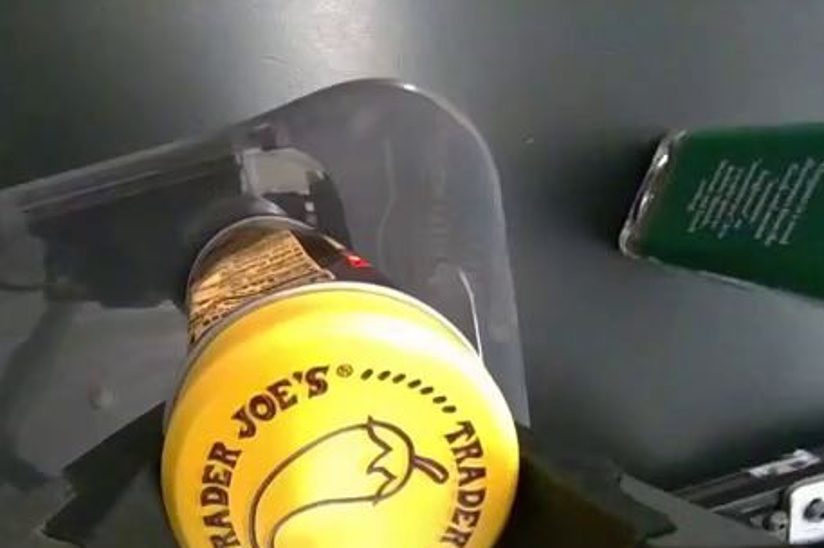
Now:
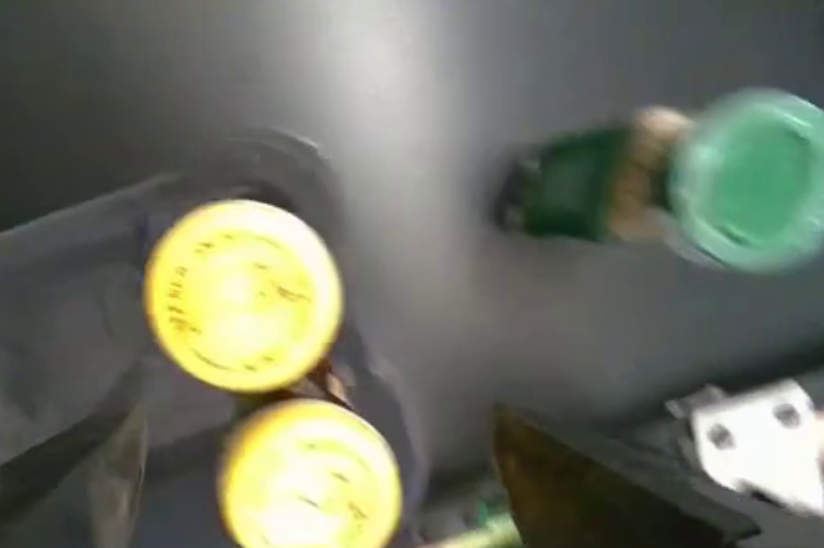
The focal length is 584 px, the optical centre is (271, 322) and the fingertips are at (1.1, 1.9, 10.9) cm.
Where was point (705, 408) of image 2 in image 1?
[805, 479]
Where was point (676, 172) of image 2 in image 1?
out of view
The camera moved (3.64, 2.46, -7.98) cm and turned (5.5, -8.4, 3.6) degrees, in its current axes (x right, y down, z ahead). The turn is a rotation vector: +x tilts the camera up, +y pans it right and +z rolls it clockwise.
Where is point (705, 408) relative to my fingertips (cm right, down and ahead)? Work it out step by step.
Match in image 1: (805, 479)
Lens distortion: small
With the camera's turn undone = (805, 479) rotated by (-5.5, 8.4, -3.6) degrees = (1024, 530)
Disparity in x = 1024 - 705 = 319 px
Pixels from centre = 1024 - 271 = 753 px
Depth = (focal length × move right - pixels from centre × move ahead) / disparity = (584 × 3.64 - 753 × (-7.98)) / 319 = (2125.76 - (-6008.94)) / 319 = 8134.7 / 319 = 25.5 cm
Right of the camera ≈ 19.2 cm
Down from the camera ≈ 3.8 cm
From the fingertips = (right, down, depth) - fingertips = (19.2, 3.8, 25.5) - (1.1, 1.9, 10.9) = (18.1, 1.9, 14.6) cm
Would the fingertips close on that exact spot? no
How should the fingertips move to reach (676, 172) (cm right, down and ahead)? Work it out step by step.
Match in image 1: out of view, so can't triangulate
Depth by eye ≈ 15.7 cm
Right of the camera = (x - centre x) × depth / focal length = (676 - 271) × 15.7 / 584 = 10.9 cm
Down from the camera = (y - centre y) × depth / focal length = (172 - 322) × 15.7 / 584 = -4.0 cm
From the fingertips = (right, down, depth) - fingertips = (10.9, -4.0, 15.7) - (1.1, 1.9, 10.9) = (9.8, -5.9, 4.8) cm
Would the fingertips close on that exact spot? no
